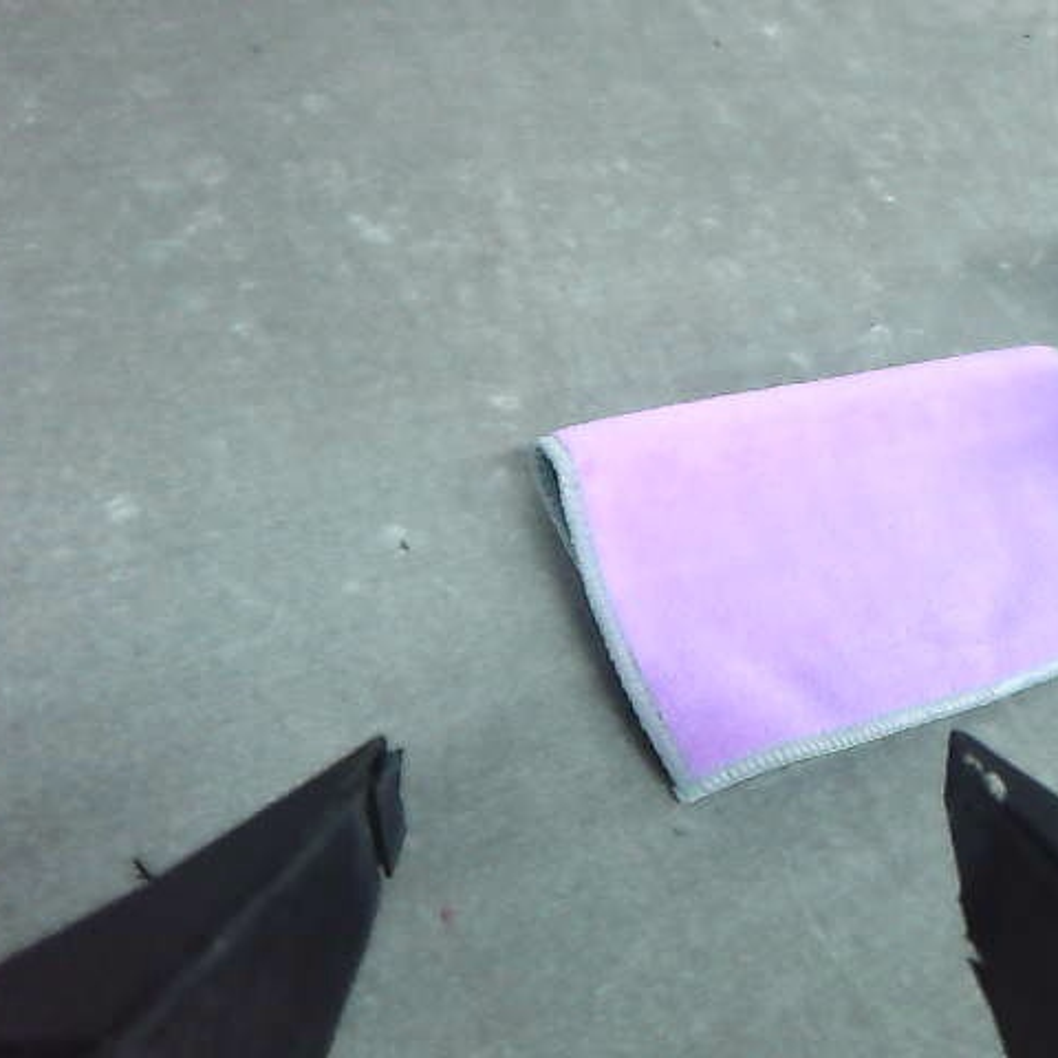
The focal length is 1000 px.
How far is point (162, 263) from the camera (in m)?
0.349
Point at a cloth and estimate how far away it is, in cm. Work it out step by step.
Location: (829, 563)
Edges: (804, 384), (916, 721)
Apparent span = √((916 - 804)² + (721 - 384)²) = 355 px
Physical span ≈ 13.2 cm
Distance from the camera = focal length · physical span / apparent span = 1000 · 13.2 / 355 = 37.2 cm
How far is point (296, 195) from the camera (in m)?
0.383
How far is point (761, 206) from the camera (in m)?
0.461
